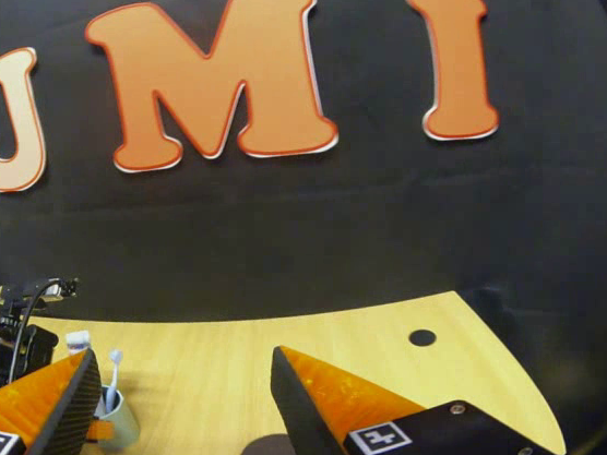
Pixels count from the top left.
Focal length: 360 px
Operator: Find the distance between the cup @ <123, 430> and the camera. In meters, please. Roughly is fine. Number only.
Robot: 0.32
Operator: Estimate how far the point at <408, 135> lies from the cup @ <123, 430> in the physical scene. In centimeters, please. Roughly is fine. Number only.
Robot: 62
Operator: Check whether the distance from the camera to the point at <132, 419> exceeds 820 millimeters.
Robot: no
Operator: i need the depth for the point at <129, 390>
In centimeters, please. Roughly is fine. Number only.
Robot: 43
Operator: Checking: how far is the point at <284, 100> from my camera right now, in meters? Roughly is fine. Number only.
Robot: 0.50
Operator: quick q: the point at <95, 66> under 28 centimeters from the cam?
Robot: no
